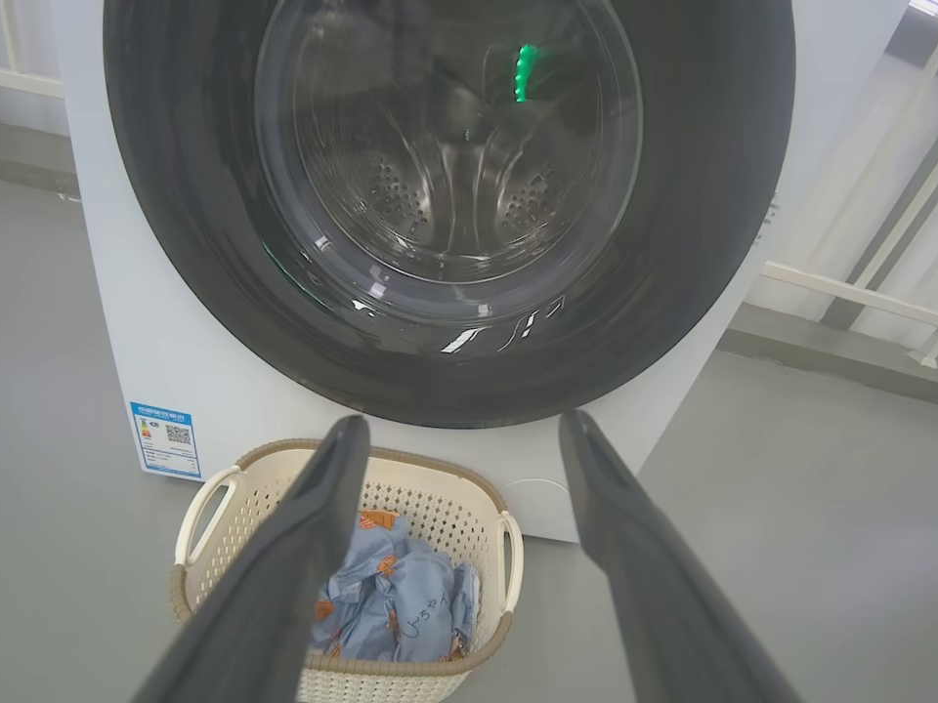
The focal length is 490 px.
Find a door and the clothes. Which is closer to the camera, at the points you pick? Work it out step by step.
Door: pixel (711, 194), depth ≈ 35.3 cm
Clothes: pixel (401, 605), depth ≈ 45.5 cm
Depths: 35.3 < 45.5
Answer: door
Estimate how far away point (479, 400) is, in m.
0.457
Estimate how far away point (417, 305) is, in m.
0.470
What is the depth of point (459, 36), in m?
0.367
